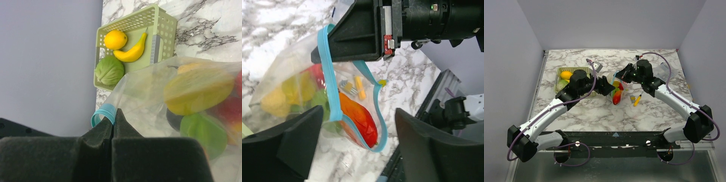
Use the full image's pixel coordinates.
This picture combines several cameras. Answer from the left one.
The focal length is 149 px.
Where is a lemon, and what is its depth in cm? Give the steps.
Position in the image: (115, 38)
Edges: (107, 48), (123, 32)
Size in the image = sqrt((123 - 107)^2 + (48 - 32)^2) = 23 px
True size ≈ 7.6 cm
Distance = focal length * true size / size in the image = 149 * 7.6 / 23 = 49.2 cm
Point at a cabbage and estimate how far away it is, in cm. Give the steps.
Position in the image: (109, 70)
Edges: (100, 83), (118, 59)
Size in the image = sqrt((118 - 100)^2 + (83 - 59)^2) = 30 px
True size ≈ 10.1 cm
Distance = focal length * true size / size in the image = 149 * 10.1 / 30 = 50.2 cm
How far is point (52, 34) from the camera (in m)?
0.626
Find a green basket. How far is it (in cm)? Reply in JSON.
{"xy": [166, 30], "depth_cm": 32.7}
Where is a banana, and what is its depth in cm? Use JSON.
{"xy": [132, 51], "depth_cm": 44.1}
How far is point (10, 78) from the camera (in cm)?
57.0
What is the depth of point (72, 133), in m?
0.749
